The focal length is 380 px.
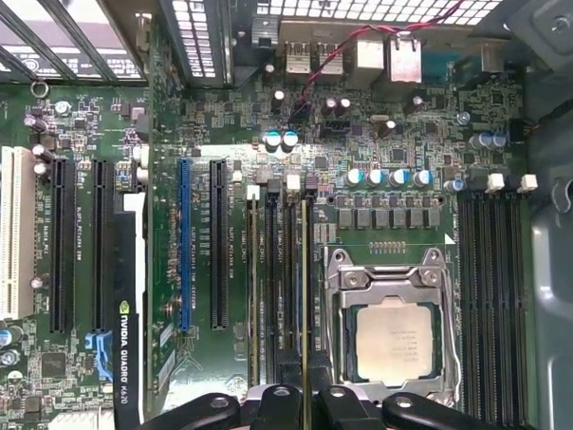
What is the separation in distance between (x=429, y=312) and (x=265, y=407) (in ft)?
0.449

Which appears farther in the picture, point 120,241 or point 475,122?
point 475,122

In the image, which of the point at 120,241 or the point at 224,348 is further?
the point at 224,348

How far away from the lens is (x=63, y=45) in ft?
0.546

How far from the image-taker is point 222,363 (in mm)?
202

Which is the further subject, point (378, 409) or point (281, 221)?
point (281, 221)

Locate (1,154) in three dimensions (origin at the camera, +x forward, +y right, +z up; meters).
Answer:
(0.196, -0.152, 0.032)

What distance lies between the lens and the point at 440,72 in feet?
0.736

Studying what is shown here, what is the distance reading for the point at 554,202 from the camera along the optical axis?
8.43 inches

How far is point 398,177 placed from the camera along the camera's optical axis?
214 mm

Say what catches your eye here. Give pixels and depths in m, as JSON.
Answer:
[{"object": "processor socket", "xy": [390, 339], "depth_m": 0.207}, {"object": "motherboard", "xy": [375, 151], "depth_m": 0.221}]

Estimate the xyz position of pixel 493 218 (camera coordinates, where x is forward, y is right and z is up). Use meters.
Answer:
(0.223, 0.122, -0.002)

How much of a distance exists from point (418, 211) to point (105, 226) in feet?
0.565

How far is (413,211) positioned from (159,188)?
0.457 ft

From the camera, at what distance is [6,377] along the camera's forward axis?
0.188m

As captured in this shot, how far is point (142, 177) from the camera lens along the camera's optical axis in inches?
5.88

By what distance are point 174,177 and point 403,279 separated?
0.136 metres

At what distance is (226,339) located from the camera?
20.3cm
